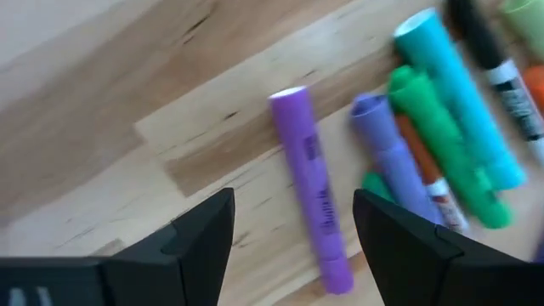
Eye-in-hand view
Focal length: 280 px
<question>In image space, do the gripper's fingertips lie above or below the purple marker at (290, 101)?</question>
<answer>The gripper's fingertips appear below the purple marker at (290, 101) in the photo.</answer>
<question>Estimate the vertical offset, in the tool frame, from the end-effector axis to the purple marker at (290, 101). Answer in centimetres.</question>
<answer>Move 3.6 centimetres up.</answer>
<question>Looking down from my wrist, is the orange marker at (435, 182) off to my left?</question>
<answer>no</answer>
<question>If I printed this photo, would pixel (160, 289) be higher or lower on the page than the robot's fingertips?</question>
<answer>In the photo, pixel (160, 289) appears lower than the robot's fingertips.</answer>
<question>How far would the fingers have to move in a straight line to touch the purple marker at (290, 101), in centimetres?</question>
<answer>My estimate: 4.7 centimetres.</answer>
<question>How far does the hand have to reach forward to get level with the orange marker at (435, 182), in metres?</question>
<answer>Something like 0.052 metres.</answer>
